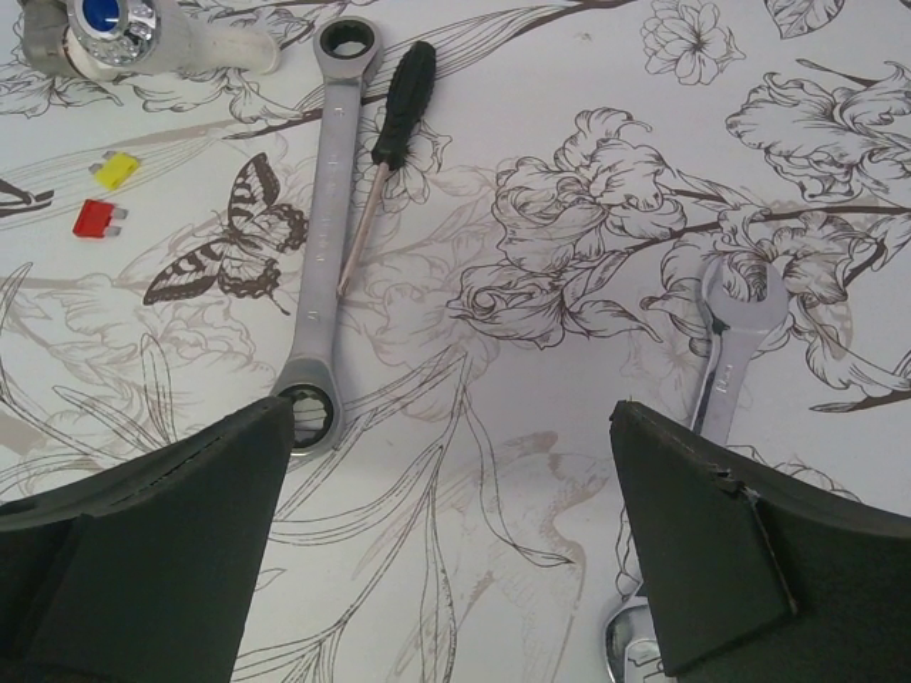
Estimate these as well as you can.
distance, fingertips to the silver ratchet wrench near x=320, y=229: 13.8 centimetres
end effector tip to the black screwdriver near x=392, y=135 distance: 16.6 centimetres
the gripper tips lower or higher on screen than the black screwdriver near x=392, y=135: lower
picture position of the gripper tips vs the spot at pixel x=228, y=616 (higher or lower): higher
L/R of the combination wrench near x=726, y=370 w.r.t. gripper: right
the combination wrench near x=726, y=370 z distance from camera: 23.4 centimetres
